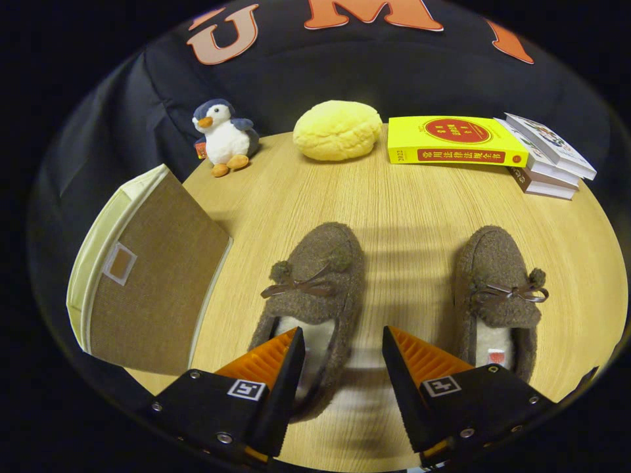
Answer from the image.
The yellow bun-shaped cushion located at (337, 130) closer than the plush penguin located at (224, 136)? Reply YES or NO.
YES.
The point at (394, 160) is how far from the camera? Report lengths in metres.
0.335 m.
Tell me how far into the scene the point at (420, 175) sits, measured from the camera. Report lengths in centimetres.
30.7 cm.
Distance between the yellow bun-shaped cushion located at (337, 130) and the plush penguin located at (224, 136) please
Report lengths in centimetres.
26.8 cm.
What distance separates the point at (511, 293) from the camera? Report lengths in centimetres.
10.7 cm.
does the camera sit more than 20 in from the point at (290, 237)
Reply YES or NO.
NO.
